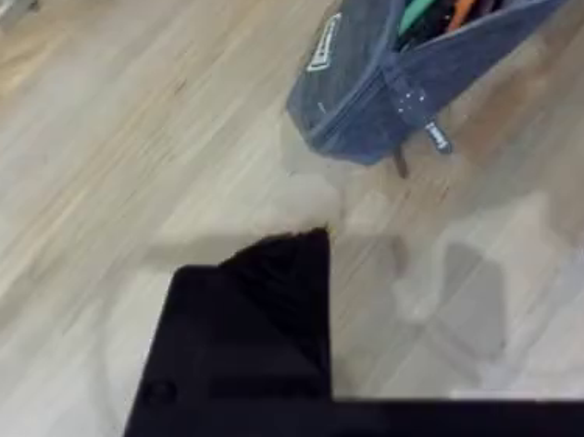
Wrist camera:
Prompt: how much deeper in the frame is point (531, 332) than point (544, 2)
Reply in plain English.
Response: I'd say 6.2 cm.

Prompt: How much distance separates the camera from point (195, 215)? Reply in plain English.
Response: That's 39.0 cm.

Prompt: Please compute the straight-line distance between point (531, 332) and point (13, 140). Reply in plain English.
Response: Just about 37.6 cm.

